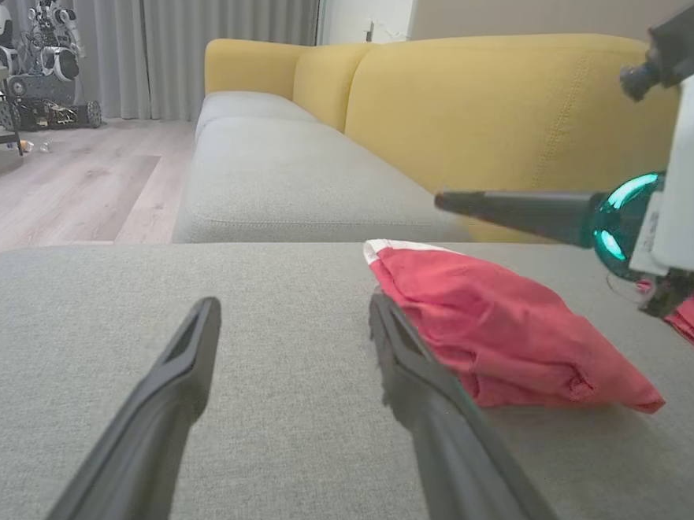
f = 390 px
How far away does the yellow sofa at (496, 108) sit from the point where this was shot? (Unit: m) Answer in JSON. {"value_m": 0.797}
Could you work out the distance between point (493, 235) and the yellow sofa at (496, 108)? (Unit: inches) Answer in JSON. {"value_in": 9.7}
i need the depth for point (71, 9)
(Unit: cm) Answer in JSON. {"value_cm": 255.9}
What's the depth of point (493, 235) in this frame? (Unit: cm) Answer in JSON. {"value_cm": 79.5}
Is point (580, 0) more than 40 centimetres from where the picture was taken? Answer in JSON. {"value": true}
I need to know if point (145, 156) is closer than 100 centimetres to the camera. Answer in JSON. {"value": false}
